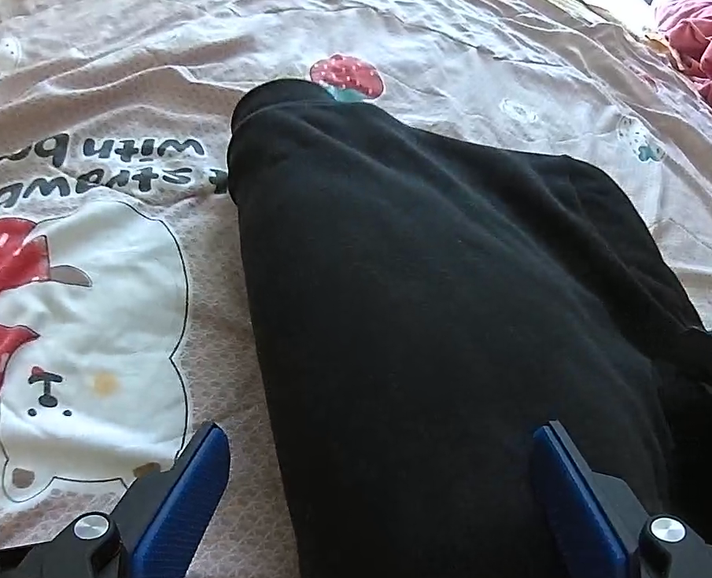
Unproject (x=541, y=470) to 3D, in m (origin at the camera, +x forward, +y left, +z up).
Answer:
(0.101, -0.043, -0.042)

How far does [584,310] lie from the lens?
0.173 meters

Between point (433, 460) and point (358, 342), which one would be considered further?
point (358, 342)

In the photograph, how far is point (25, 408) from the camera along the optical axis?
14.4 cm

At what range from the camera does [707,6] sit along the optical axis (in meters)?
0.730

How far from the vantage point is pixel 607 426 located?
0.413ft

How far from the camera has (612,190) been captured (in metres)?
0.227

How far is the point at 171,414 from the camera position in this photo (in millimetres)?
159

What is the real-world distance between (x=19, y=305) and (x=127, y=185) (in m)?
0.083

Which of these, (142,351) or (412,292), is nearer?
(412,292)

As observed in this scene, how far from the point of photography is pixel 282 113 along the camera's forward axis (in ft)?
0.675

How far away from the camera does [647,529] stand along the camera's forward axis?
0.065 m

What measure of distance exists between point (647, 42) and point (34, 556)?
1076mm

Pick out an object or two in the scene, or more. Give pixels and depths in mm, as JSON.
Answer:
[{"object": "strawberry-print bedcover", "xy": [64, 45], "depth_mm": 289}, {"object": "black garment", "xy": [441, 344], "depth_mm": 129}]

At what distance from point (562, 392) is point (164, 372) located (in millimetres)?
137

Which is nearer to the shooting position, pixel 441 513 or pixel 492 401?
pixel 441 513

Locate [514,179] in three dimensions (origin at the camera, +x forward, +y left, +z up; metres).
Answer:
(0.221, -0.075, 0.053)

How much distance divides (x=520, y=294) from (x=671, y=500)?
0.094m
